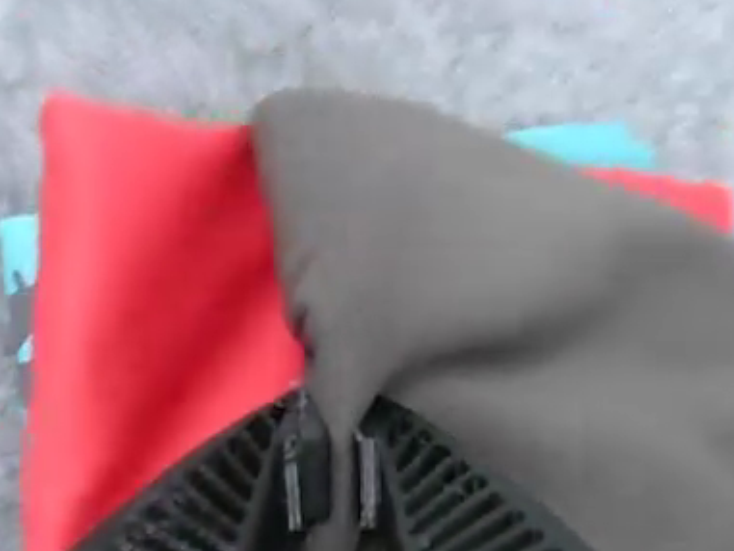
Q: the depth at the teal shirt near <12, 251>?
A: 6 inches
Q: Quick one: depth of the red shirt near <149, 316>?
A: 6 inches
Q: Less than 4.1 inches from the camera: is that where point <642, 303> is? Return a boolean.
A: false
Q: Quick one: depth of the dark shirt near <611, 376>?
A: 7 inches
